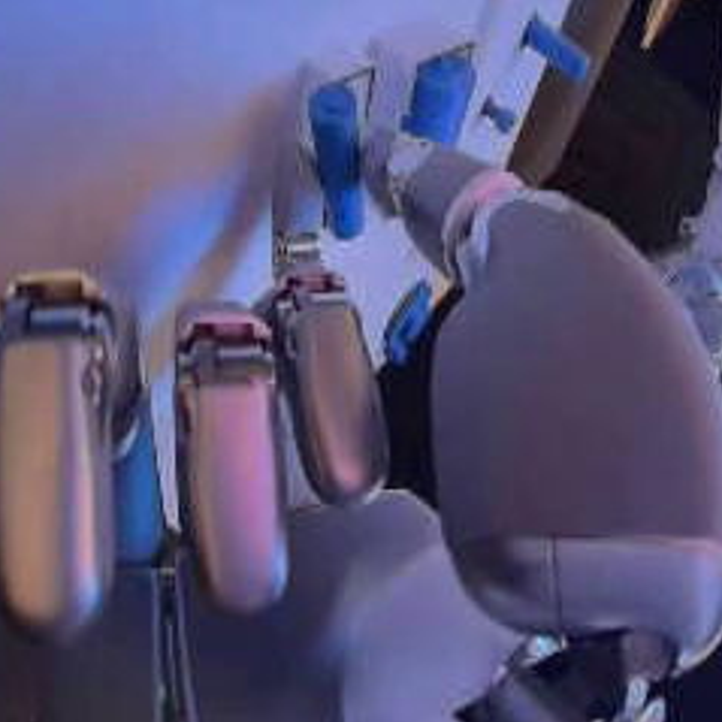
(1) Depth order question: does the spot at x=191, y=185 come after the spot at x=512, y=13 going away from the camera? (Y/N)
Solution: N
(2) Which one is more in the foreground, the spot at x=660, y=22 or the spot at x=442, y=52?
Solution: It's the spot at x=442, y=52.
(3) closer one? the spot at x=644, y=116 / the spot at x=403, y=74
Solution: The spot at x=403, y=74 is nearer the lens.
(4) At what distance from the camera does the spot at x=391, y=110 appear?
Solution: Around 5.3 in.
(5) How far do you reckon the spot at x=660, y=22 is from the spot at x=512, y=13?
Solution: I get 62.8 in.
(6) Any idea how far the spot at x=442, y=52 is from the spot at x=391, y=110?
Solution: 1.1 in
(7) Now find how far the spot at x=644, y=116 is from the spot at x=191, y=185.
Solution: Somewhere around 87.1 in.
